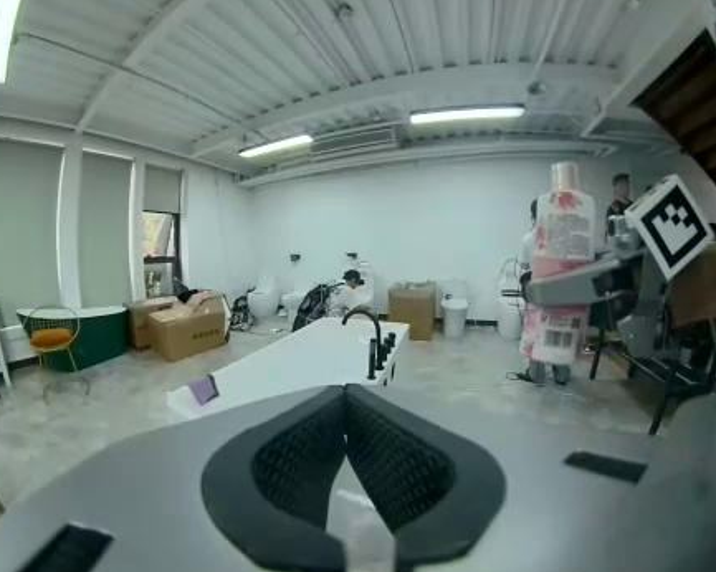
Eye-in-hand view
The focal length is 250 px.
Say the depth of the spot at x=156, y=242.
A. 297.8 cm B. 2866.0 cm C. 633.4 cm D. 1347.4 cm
A. 297.8 cm
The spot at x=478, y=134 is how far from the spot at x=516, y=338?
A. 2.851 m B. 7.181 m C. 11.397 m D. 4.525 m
A. 2.851 m
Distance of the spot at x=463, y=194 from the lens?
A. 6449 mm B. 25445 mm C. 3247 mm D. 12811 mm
C. 3247 mm
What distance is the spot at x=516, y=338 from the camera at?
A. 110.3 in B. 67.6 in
A. 110.3 in
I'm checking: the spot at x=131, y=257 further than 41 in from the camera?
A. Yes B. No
A. Yes
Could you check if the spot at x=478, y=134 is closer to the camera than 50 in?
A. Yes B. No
B. No
